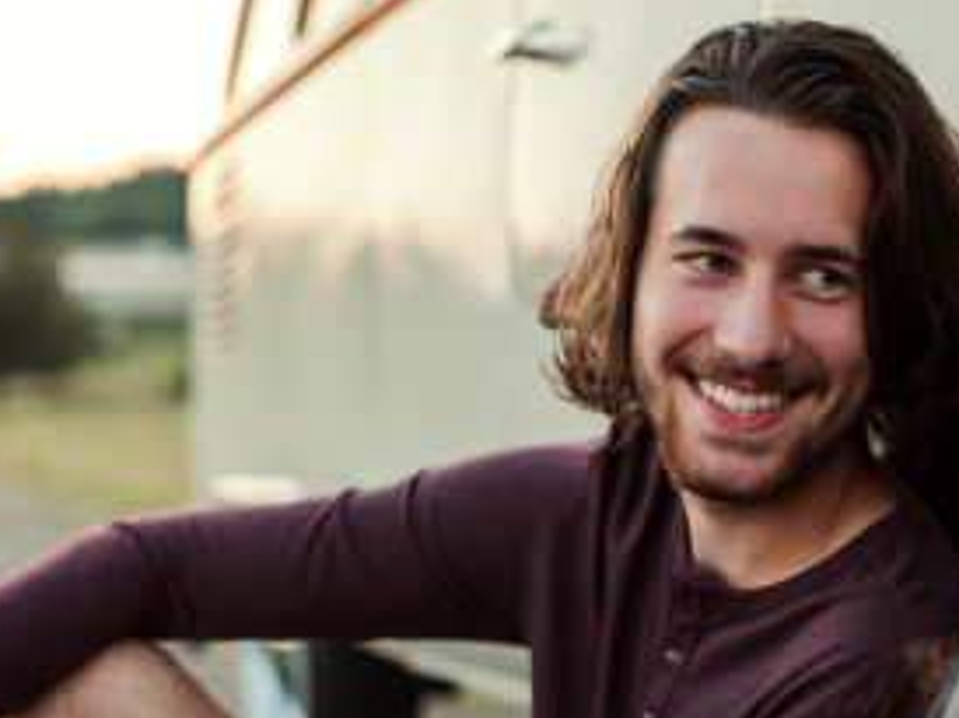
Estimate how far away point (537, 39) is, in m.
2.191
